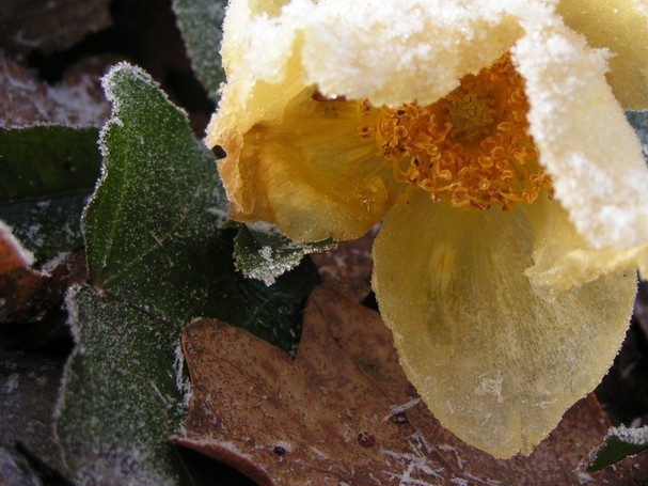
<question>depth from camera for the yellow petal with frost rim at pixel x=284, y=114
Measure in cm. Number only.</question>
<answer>14.5</answer>
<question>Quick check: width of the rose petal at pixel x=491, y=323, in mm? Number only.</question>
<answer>28</answer>
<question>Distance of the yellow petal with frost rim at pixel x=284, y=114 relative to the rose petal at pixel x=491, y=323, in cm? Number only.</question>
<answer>3.2</answer>
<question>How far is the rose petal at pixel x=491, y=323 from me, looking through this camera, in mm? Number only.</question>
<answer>146</answer>
